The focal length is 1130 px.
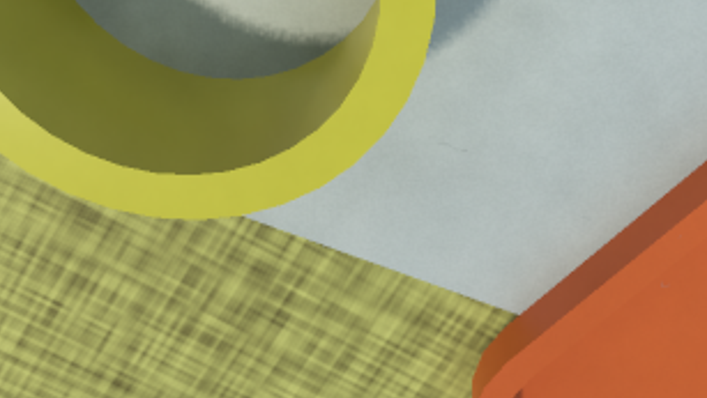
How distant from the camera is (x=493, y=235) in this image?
0.274 meters

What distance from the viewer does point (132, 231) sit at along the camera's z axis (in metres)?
0.284

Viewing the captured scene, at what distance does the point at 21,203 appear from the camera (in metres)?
0.283

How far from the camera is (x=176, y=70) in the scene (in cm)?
26.1

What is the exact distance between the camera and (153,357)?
0.989ft

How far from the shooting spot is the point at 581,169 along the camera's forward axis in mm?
263

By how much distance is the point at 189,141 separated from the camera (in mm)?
231
